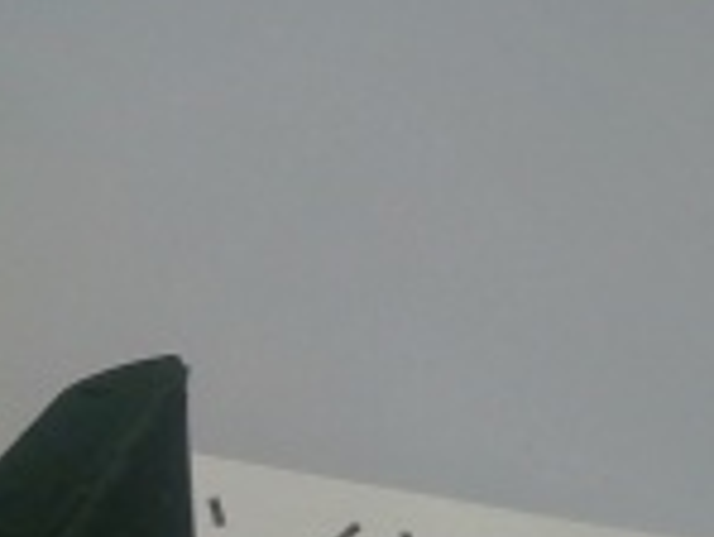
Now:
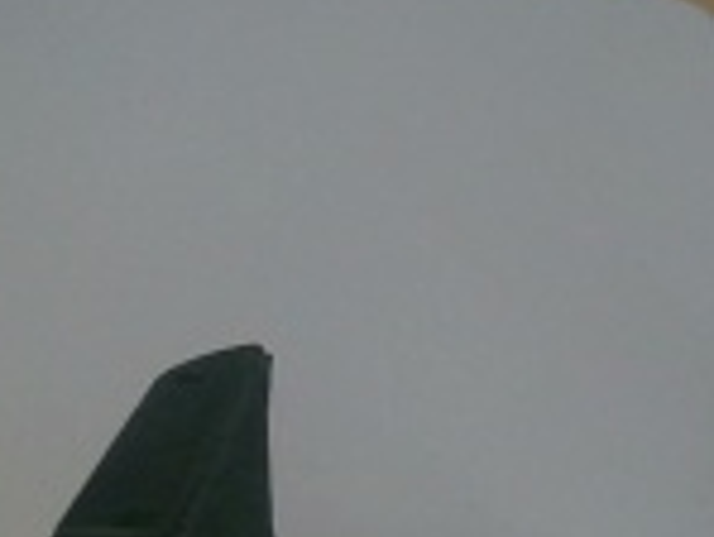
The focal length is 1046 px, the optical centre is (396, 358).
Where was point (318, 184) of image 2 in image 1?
[380, 131]
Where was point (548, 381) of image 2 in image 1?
[608, 331]
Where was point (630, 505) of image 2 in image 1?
[688, 456]
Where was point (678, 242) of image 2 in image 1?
out of view
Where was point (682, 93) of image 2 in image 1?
out of view
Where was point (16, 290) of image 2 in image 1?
[75, 217]
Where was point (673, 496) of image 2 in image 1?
out of view
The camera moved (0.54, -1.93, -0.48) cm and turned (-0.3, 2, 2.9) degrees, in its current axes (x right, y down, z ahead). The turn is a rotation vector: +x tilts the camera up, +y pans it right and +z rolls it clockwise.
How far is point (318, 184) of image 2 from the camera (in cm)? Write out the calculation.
Match in image 1: (380, 131)
Lens distortion: small
Corrected for the turn = (380, 131) rotated by (0.3, -2, -2.9) degrees = (332, 127)
Shift in y = 127 - 184 = -57 px
Pixels from centre = 127 - 358 = -231 px
Depth = (focal length · move down - pixels from centre · move ahead) / shift = (1046 · (-1.93) - (-231) · (-0.48)) / (-57) = (-2018.78 - 110.88) / (-57) = -2129.66 / (-57) = 37.4 cm
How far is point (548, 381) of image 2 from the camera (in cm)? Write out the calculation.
Match in image 1: (608, 331)
Lens distortion: small
Corrected for the turn = (608, 331) rotated by (0.3, -2, -2.9) degrees = (569, 316)
Shift in y = 316 - 381 = -65 px
Pixels from centre = 316 - 358 = -42 px
Depth = (focal length · move down - pixels from centre · move ahead) / shift = (1046 · (-1.93) - (-42) · (-0.48)) / (-65) = (-2018.78 - 20.16) / (-65) = -2038.94 / (-65) = 31.4 cm
